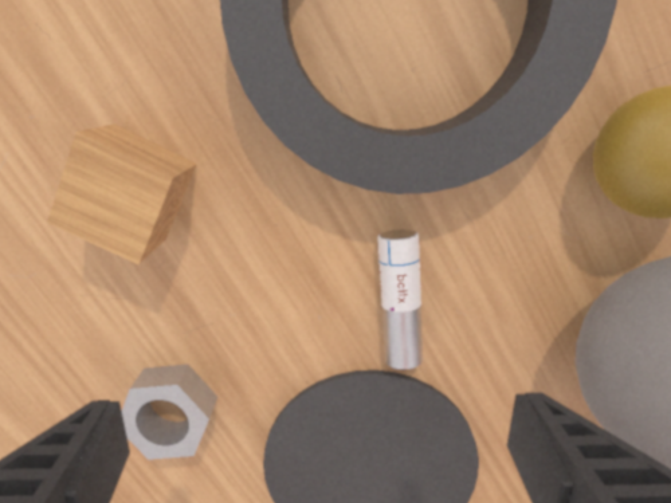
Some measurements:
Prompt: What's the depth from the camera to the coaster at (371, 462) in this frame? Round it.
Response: 0.23 m

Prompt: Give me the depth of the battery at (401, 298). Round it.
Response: 0.20 m

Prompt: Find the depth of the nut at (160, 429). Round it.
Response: 0.23 m

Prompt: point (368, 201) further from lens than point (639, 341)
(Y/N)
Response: Y

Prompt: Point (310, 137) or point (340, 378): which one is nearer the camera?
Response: Point (310, 137)

